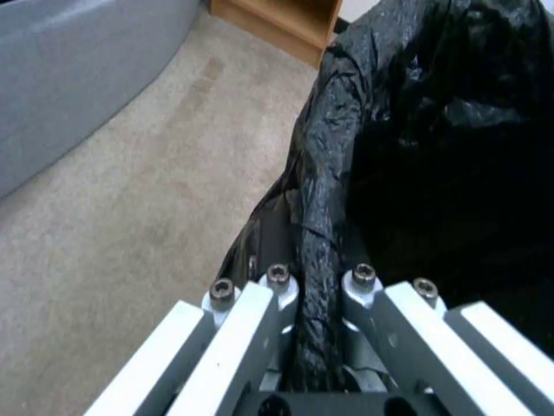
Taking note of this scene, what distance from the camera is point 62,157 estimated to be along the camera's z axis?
48.6cm

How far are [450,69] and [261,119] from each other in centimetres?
58.9

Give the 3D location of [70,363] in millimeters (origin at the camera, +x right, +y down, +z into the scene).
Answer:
(-258, 145, 345)

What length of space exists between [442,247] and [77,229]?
0.488 meters

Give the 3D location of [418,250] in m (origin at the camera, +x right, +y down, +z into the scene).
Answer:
(0.112, 0.025, 0.224)

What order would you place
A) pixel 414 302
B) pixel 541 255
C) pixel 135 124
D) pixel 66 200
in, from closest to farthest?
pixel 414 302 < pixel 541 255 < pixel 66 200 < pixel 135 124

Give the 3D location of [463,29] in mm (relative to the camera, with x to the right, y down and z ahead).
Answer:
(100, -73, 152)

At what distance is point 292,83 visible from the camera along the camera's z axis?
0.862 metres

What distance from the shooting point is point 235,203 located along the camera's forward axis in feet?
1.824

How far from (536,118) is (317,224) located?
15.2 cm

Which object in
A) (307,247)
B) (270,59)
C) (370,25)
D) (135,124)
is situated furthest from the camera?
(270,59)

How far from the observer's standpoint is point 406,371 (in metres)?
0.076

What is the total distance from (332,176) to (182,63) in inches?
28.94

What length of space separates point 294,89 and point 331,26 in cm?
21.5

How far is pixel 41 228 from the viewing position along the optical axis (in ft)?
1.365

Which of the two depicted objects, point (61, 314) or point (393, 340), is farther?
point (61, 314)

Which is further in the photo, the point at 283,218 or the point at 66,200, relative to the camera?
the point at 66,200

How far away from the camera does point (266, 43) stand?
0.942 metres

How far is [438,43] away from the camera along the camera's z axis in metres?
0.155

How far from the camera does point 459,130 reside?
0.176 m

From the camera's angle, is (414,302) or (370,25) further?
(370,25)

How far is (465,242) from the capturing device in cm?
21.2

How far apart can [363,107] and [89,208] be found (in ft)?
1.552
